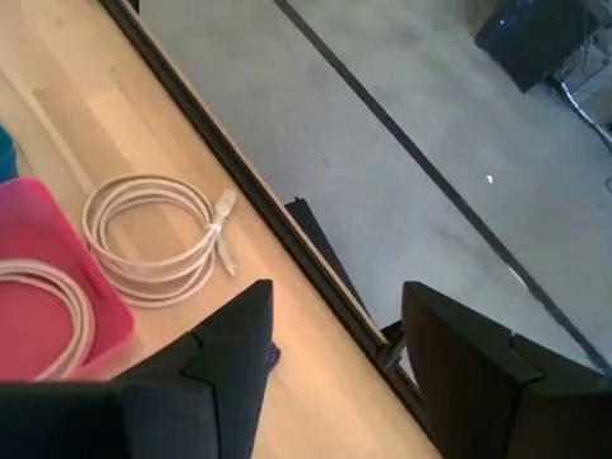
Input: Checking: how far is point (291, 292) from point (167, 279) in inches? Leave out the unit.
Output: 5.6
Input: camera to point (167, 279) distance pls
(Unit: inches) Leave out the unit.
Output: 17.6
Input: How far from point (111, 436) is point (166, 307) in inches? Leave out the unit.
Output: 17.0
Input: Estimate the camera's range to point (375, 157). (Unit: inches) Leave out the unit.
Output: 71.8
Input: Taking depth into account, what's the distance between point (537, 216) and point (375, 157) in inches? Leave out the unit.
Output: 34.7
